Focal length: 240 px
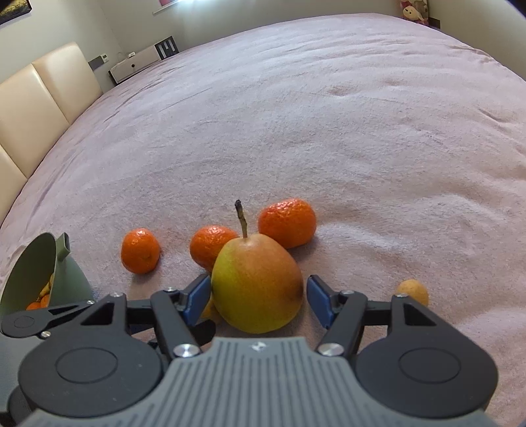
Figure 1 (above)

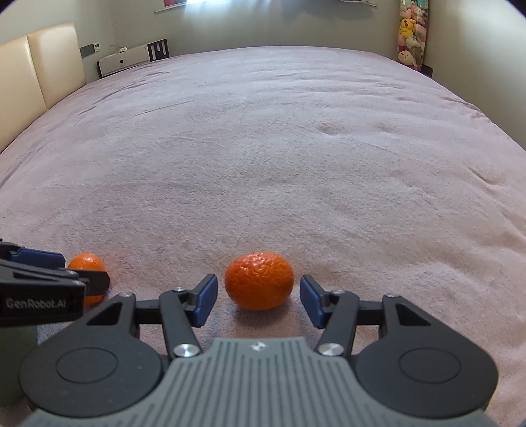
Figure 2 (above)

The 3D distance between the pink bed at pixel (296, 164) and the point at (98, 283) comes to 0.247 meters.
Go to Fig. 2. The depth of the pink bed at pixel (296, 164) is 0.289 meters.
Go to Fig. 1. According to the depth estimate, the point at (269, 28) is 0.956 meters from the camera.
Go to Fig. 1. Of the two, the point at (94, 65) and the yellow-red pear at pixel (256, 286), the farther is the point at (94, 65).
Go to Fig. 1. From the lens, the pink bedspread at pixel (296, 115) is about 0.331 meters away.
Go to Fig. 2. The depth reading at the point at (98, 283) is 0.172 meters.
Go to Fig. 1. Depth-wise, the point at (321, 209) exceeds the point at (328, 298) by 0.118 meters.
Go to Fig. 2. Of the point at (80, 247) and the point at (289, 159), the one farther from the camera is the point at (289, 159).
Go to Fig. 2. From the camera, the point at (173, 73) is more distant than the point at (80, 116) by 0.179 meters.
